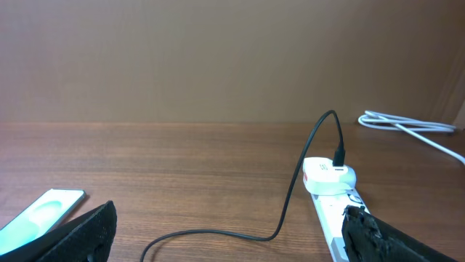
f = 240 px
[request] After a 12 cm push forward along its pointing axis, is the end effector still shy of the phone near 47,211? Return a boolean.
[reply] true
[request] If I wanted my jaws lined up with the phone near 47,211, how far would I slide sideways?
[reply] left by 27.0 cm
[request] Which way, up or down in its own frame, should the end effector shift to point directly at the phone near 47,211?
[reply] down
